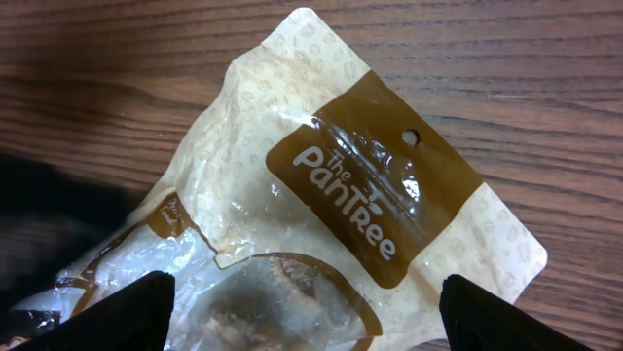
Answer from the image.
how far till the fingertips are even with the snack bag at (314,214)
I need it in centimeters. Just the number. 4.7
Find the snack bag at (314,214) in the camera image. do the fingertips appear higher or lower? lower
